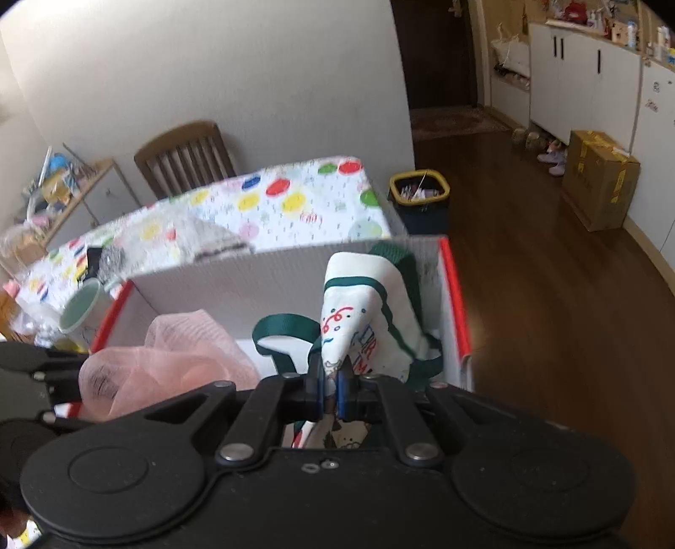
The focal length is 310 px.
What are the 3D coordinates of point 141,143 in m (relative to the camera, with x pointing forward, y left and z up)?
(1.074, 0.822, 0.624)

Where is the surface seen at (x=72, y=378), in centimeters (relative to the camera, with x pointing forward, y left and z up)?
(14.7, 16.9, -5.9)

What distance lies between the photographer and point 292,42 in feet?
2.862

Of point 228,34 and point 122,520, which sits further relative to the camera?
point 228,34

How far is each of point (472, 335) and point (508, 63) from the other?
2368mm

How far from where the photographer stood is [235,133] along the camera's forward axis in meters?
1.122

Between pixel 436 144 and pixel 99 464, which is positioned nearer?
pixel 99 464

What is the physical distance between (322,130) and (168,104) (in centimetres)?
64.6

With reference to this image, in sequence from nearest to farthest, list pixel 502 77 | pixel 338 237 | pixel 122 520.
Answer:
1. pixel 122 520
2. pixel 338 237
3. pixel 502 77

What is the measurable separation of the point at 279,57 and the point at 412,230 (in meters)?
0.876

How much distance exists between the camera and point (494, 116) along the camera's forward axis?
2224 millimetres

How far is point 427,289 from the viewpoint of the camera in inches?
8.95

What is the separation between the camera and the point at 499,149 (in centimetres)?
186.0

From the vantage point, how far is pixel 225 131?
1110 millimetres

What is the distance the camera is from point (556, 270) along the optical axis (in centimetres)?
112.2

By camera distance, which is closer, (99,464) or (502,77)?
(99,464)

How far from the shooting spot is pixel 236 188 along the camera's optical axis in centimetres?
54.9

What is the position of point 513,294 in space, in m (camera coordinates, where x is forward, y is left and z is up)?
(1.103, -0.723, -0.029)

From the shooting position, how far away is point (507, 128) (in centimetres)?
205.8

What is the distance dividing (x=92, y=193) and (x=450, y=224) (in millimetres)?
1625

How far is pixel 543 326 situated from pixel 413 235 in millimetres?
658

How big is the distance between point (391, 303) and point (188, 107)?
1265 mm

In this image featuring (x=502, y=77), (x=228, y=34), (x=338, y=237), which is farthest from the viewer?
(x=502, y=77)
